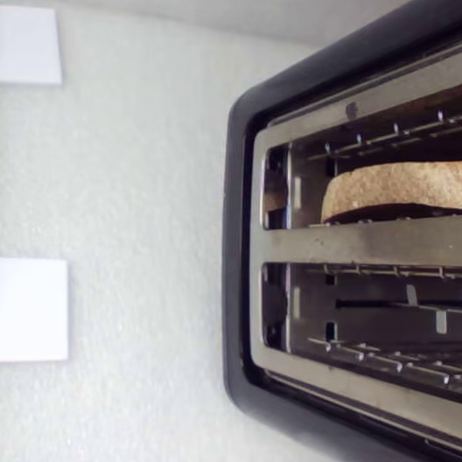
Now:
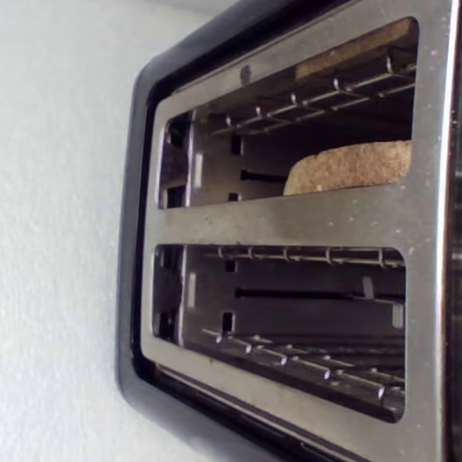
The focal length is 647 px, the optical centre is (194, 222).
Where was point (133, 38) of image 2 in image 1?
[217, 68]
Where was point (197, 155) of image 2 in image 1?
[295, 179]
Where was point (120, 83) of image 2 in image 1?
[208, 111]
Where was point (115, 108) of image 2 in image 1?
[204, 135]
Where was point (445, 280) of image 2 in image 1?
out of view
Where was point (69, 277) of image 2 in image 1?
[175, 293]
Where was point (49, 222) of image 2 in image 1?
[154, 243]
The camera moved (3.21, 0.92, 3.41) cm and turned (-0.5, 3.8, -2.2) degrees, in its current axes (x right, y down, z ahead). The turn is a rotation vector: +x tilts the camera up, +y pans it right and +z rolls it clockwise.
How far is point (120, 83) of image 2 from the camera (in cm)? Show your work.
In image 1: (208, 111)
Lens distortion: small
With the camera's turn undone = (208, 111) rotated by (0.5, -3.8, 2.2) degrees = (169, 105)
Shift in x = 169 - 120 = 49 px
Pixels from centre = 169 - 194 = -25 px
Depth = (focal length * move right - pixels from centre * move ahead) / shift = (647 * 3.21 - (-25) * 3.41) / 49 = (2076.87 - (-85.25)) / 49 = 2162.12 / 49 = 44.1 cm
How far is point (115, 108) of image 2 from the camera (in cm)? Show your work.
In image 1: (204, 135)
Lens distortion: small
With the camera's turn undone = (204, 135) rotated by (0.5, -3.8, 2.2) degrees = (165, 129)
Shift in x = 165 - 115 = 50 px
Pixels from centre = 165 - 194 = -29 px
Depth = (focal length * move right - pixels from centre * move ahead) / shift = (647 * 3.21 - (-29) * 3.41) / 50 = (2076.87 - (-98.89)) / 50 = 2175.76 / 50 = 43.5 cm
